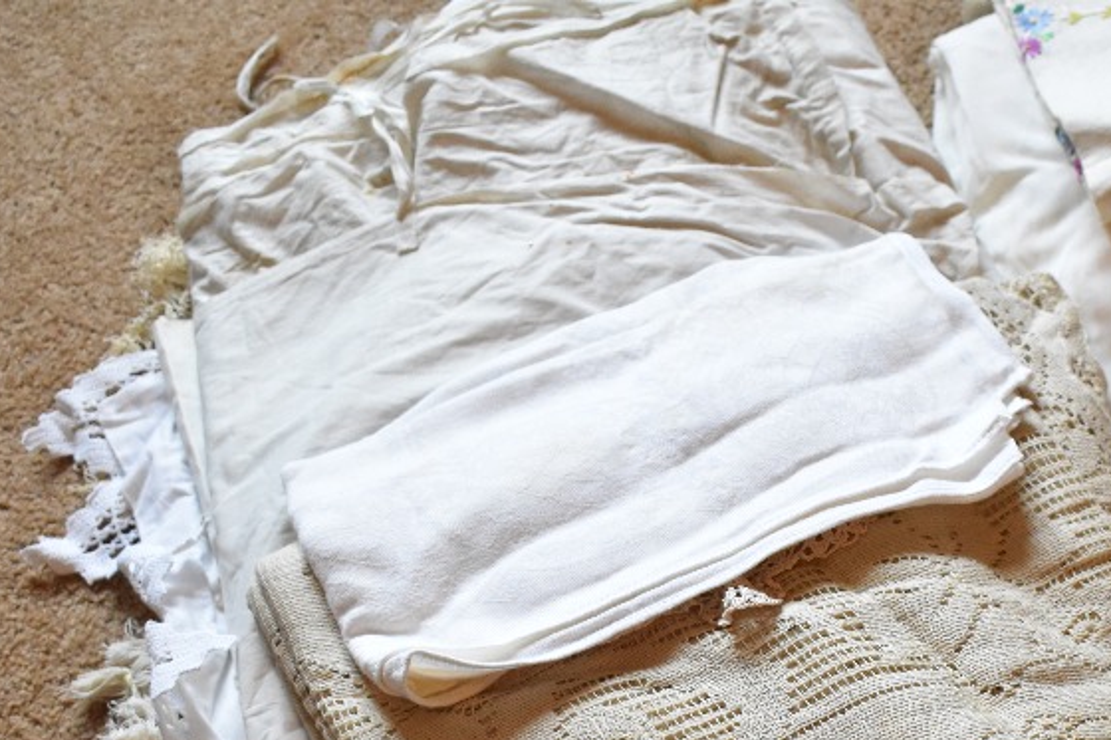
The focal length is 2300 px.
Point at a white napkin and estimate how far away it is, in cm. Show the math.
Pixel: (651, 463)
Endpoints: (324, 588), (990, 332)
Apparent span = sqrt((990 - 324)**2 + (588 - 332)**2) = 714 px
Actual span ~ 25.9 cm
Depth = focal length * actual span / apparent span = 2300 * 25.9 / 714 = 83.4 cm
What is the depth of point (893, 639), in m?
0.81
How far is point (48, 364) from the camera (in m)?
1.01
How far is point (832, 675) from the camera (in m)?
0.80
